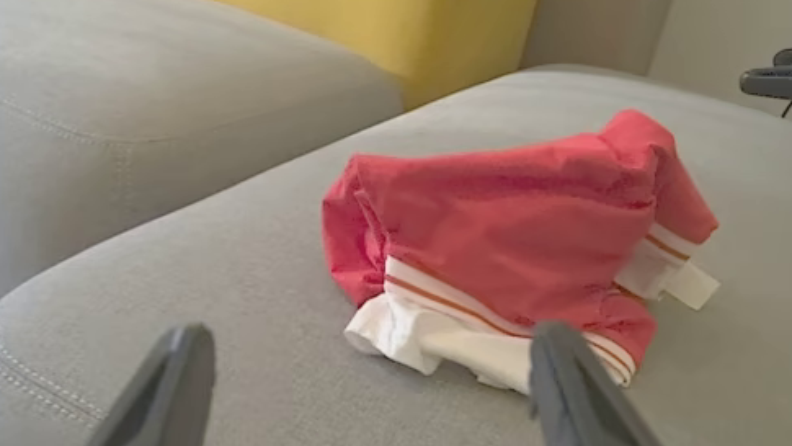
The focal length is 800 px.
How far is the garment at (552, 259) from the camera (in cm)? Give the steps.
True span ~ 20.8 cm
Edge pixels: (347, 293), (711, 233)
Span in pixels = sqrt((711 - 347)**2 + (293 - 233)**2) = 369 px
Depth = focal length * true span / span in pixels = 800 * 20.8 / 369 = 45.1 cm
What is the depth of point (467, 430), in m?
0.39
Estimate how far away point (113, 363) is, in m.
0.42
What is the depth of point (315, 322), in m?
0.45
